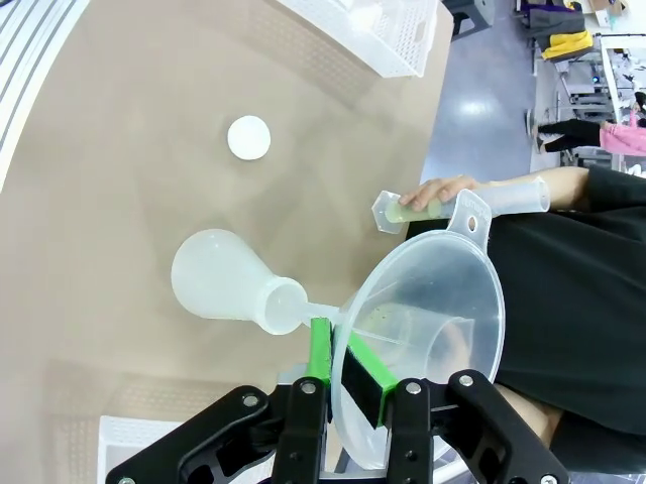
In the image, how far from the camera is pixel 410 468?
0.257 feet

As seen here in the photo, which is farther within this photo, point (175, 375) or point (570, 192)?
point (570, 192)

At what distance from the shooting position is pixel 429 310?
0.207 metres

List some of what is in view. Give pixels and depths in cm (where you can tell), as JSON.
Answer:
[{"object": "clear funnel", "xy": [423, 291]}, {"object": "pale yellow liquid", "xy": [411, 213], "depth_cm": 48.5}]

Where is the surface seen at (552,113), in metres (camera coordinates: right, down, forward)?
(2.755, -1.638, 3.620)

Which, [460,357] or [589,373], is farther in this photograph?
[589,373]

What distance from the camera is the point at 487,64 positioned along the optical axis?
2.476m

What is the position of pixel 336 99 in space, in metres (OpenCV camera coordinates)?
(0.016, -0.218, 0.505)

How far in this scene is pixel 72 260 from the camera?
314 mm

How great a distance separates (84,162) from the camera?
311mm

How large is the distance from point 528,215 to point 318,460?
0.537 meters

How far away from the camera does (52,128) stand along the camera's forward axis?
0.928 feet

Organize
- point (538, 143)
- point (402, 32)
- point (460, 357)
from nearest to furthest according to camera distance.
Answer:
point (460, 357) → point (402, 32) → point (538, 143)

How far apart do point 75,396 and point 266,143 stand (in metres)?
0.383

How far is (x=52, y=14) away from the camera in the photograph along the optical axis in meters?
0.249

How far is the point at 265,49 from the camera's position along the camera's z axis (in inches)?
16.66

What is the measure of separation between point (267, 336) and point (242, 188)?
19.9cm

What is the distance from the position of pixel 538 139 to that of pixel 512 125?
770 millimetres
